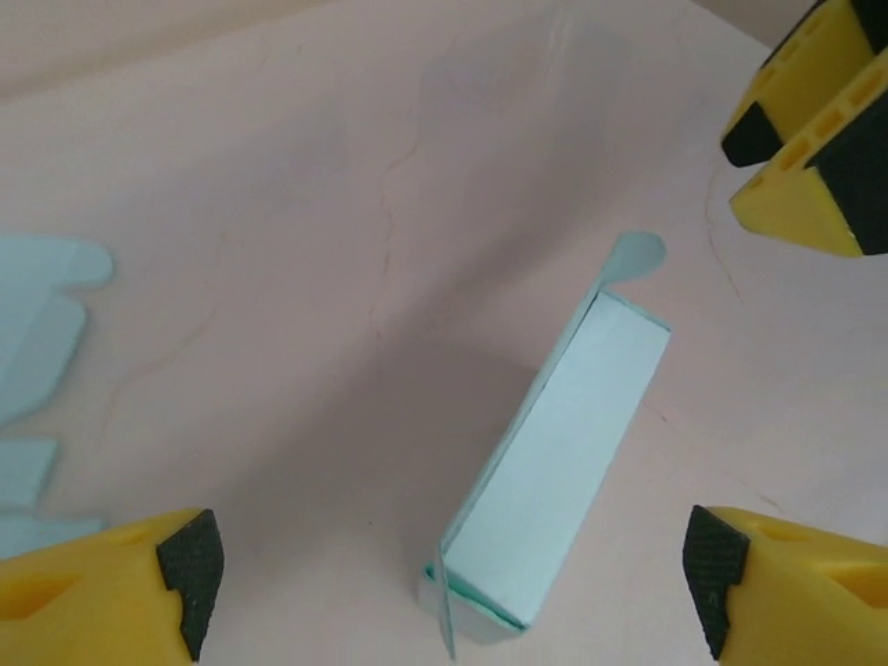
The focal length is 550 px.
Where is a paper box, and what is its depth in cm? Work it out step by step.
Location: (507, 541)
Edge pixels: (512, 422), (606, 474)
Span in pixels = sqrt((606 - 512)^2 + (474 - 422)^2) = 107 px
Real span ≈ 4.2 cm
Depth = focal length * real span / span in pixels = 550 * 4.2 / 107 = 21.6 cm
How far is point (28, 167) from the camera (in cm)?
40.1
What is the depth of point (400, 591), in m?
0.28
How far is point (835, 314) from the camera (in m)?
0.40
